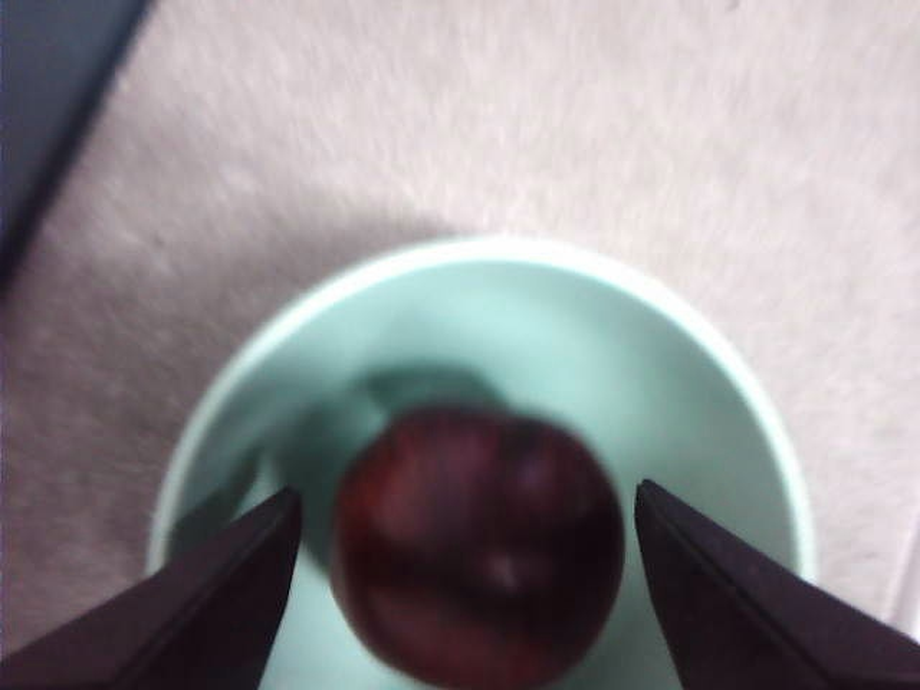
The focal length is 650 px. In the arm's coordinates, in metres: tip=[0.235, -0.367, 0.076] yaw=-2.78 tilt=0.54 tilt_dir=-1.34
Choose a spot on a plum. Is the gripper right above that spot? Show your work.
Plum: pixel (482, 539)
Where the gripper would land: (476, 502)
Offset right in the image ≈ 0.000 m
Offset up in the image ≈ -0.006 m
Image right, in the arm's axes = (cos(yaw), sin(yaw)) = (cos(-2.78), sin(-2.78)) = (-0.935, -0.354)
Image up, in the arm's axes = (-sin(yaw), cos(yaw)) = (0.354, -0.935)
Move = offset right * image right + offset up * image up = 0.000 * (-0.935, -0.354) + (-0.006) * (0.354, -0.935) = (-0.002, 0.006) m
New position = tip + move = (0.235, -0.367) + (-0.002, 0.006) = (0.233, -0.361) m
Distance to move = sqrt((-0.002)^2 + 0.006^2) = 0.006 m
Lined up (within 0.02 m)? 0.006 < 0.02, so yes
